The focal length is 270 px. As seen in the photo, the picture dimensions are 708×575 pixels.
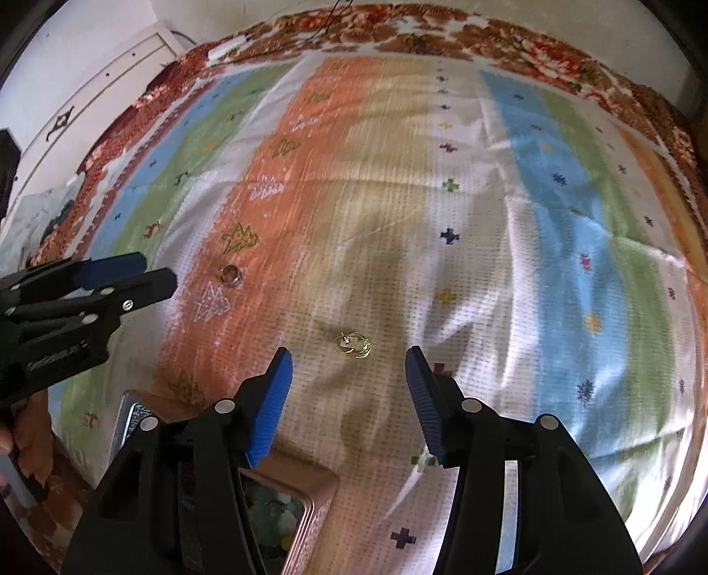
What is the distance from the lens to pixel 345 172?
0.256m

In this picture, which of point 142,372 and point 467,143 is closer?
point 142,372

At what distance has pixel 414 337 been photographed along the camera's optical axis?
183 millimetres

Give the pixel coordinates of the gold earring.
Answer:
(354, 345)

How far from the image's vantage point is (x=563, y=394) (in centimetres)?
14.9

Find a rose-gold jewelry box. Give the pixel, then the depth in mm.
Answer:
(309,507), 89 mm

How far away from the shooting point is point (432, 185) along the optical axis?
0.235 meters

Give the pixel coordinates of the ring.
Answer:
[230,274]

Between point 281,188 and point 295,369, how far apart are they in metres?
0.182

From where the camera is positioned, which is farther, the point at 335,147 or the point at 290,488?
the point at 335,147

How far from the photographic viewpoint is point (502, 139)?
261 millimetres

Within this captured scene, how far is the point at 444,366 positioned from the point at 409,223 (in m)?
0.119

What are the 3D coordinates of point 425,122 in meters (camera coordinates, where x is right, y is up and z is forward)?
(0.089, 0.207, 0.281)

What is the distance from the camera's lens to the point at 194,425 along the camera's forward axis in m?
0.065

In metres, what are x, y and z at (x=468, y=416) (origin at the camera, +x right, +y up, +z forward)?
(0.035, -0.038, 0.070)

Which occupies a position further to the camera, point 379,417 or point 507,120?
point 507,120

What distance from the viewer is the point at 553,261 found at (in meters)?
0.187

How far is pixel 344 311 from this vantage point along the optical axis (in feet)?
0.650

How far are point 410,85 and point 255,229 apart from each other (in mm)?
333

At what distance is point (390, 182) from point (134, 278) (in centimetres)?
22.2
